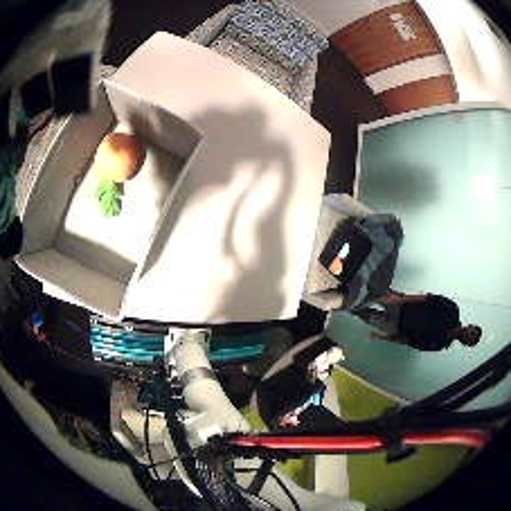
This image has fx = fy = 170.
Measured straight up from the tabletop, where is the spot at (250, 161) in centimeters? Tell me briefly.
The spot at (250, 161) is 0.0cm above the tabletop.

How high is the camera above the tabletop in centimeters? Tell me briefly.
The lens's height over the tabletop is 43.1cm.

